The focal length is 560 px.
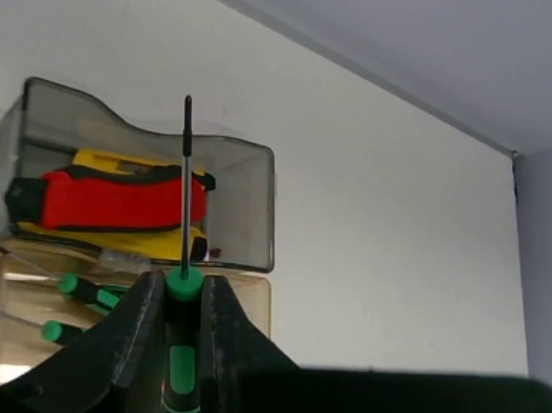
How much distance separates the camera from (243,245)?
351 mm

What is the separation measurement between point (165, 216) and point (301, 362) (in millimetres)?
173

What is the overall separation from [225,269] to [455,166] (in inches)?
15.57

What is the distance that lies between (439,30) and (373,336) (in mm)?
279

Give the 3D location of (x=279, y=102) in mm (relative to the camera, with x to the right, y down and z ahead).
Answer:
(2, -86, 469)

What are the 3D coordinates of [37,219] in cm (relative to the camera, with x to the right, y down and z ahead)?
(-10.9, 0.6, 24.4)

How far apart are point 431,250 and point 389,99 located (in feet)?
0.51

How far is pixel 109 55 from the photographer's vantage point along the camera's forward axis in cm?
36.6

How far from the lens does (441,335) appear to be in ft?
1.82

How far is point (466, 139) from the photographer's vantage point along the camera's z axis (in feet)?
2.19

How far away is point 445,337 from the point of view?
1.841 ft

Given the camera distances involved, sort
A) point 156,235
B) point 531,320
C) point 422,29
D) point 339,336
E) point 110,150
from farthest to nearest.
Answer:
1. point 531,320
2. point 422,29
3. point 339,336
4. point 156,235
5. point 110,150

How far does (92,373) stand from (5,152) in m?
0.22

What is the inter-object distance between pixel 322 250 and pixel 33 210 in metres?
0.27

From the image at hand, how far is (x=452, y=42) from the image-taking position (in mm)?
545

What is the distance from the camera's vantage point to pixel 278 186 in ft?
1.47

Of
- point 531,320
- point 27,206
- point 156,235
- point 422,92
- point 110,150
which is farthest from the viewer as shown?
point 531,320

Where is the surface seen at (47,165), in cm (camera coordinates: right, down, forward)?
(-10.8, -2.0, 25.5)

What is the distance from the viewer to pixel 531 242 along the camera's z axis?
2.498 ft

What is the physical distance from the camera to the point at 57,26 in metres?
0.34

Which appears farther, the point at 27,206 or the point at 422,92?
the point at 422,92

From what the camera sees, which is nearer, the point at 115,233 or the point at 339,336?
the point at 115,233

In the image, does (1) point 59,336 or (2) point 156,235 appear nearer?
(1) point 59,336
